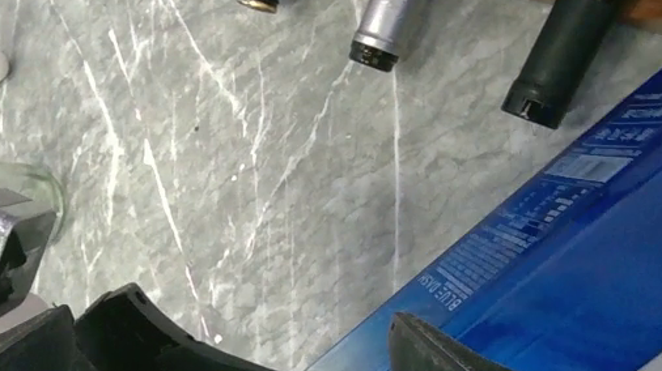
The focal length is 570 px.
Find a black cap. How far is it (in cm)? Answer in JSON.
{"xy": [368, 55], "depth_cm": 32.3}
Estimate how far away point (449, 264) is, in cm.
23.2
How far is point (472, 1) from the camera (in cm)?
32.6
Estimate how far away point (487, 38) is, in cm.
32.2
